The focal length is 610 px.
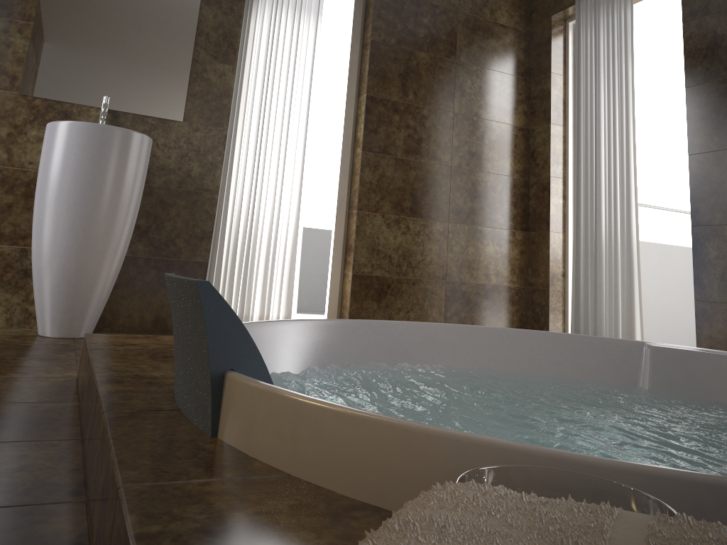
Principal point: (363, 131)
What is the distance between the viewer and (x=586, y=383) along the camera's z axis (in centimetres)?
192

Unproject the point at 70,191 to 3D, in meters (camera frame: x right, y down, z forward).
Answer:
(-1.23, 0.25, 2.57)

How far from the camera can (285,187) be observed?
3.39 metres

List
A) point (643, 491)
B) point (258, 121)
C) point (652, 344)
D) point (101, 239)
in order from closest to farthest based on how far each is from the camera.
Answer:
point (643, 491)
point (652, 344)
point (101, 239)
point (258, 121)

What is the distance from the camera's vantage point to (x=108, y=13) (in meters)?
3.17

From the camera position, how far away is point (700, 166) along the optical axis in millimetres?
3042

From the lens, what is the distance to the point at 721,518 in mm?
523

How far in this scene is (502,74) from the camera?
4.23 meters

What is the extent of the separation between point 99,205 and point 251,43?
127 cm

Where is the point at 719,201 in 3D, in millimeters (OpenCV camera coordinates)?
(1696, 332, 2922)

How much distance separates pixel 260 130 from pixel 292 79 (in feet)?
1.18

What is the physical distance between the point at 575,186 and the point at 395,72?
130 centimetres

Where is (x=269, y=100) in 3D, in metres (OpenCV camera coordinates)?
(-0.53, -0.17, 3.43)

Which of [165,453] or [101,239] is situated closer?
[165,453]

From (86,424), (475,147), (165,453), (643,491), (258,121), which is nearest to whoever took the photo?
(643,491)

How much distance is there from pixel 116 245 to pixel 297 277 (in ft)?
3.40

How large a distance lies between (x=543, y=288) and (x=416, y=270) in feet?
2.84

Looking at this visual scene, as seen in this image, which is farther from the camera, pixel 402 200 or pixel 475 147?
pixel 475 147

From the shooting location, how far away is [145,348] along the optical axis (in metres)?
1.62

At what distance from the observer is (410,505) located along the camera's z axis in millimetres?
374

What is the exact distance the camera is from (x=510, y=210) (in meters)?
4.07

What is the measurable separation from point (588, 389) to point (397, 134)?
7.13 ft

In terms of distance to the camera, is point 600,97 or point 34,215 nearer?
point 34,215
